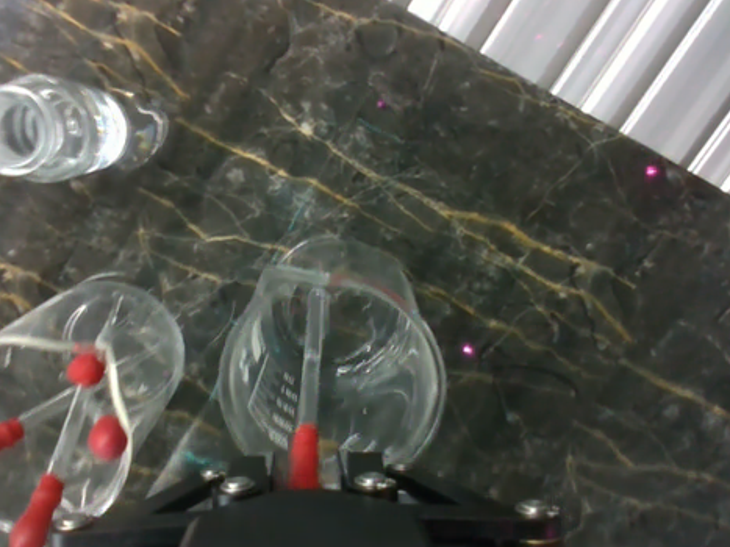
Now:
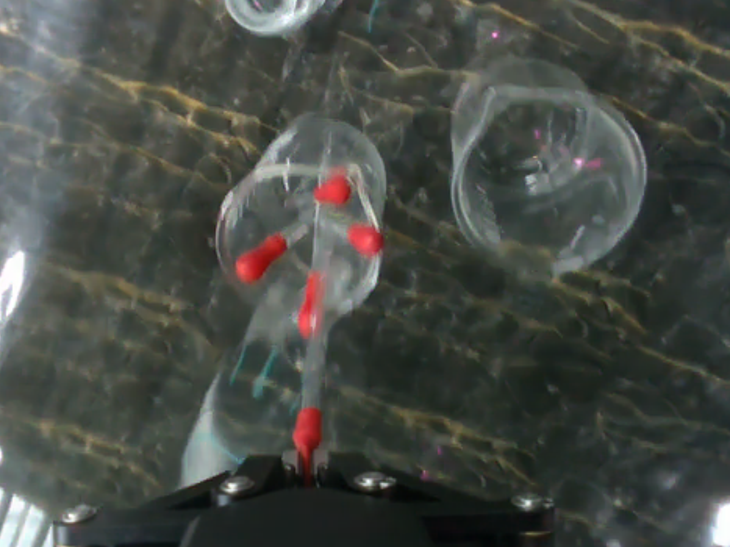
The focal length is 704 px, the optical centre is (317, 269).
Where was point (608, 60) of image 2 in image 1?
[432, 248]
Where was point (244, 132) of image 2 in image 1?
[19, 288]
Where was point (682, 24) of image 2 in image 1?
[509, 218]
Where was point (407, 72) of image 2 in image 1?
[214, 240]
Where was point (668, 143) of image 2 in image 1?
[498, 343]
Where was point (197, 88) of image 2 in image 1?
out of view
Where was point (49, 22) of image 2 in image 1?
out of view
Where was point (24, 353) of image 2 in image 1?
out of view
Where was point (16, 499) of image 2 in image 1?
out of view
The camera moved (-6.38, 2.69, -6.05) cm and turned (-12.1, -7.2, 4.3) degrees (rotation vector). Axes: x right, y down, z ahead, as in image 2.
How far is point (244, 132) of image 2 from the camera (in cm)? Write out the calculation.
Match in image 1: (19, 288)
Lens distortion: small
Corrected for the turn = (19, 288) rotated by (12.1, 7.2, -4.3) degrees = (112, 159)
Shift in x = 112 - 244 = -132 px
Pixels from centre = 112 - 317 = -205 px
Depth = (focal length × move right - pixels from centre × move ahead) / shift = (704 × (-6.38) - (-205) × (-6.05)) / (-132) = (-4491.52 - 1240.25) / (-132) = -5731.77 / (-132) = 43.4 cm
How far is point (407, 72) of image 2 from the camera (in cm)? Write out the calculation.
Match in image 1: (214, 240)
Lens distortion: small
Corrected for the turn = (214, 240) rotated by (12.1, 7.2, -4.3) degrees = (294, 93)
Shift in x = 294 - 407 = -113 px
Pixels from centre = 294 - 317 = -23 px
Depth = (focal length × move right - pixels from centre × move ahead) / shift = (704 × (-6.38) - (-23) × (-6.05)) / (-113) = (-4491.52 - 139.15) / (-113) = -4630.67 / (-113) = 41.0 cm
